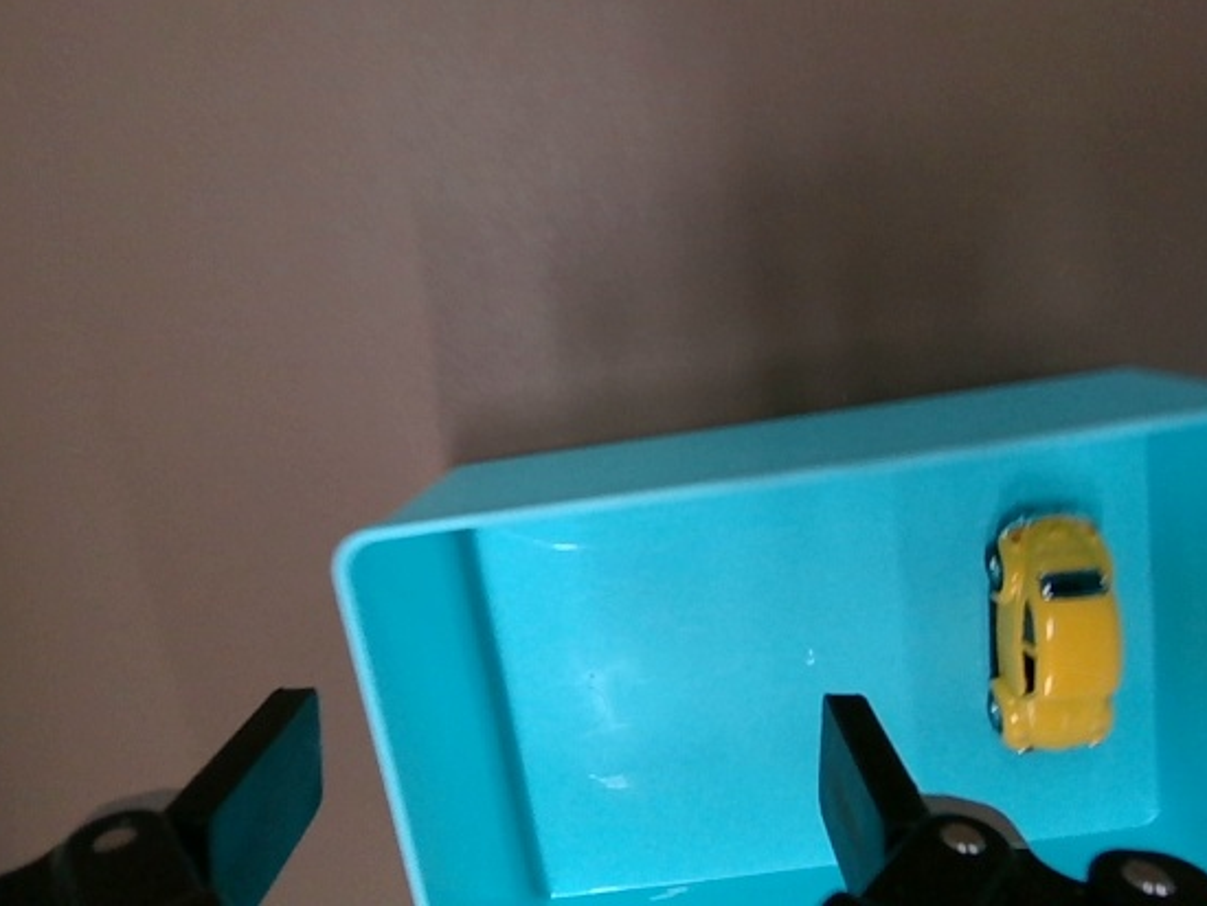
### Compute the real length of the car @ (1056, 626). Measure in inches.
~3.8 inches

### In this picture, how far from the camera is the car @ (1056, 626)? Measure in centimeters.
~33.4 centimeters

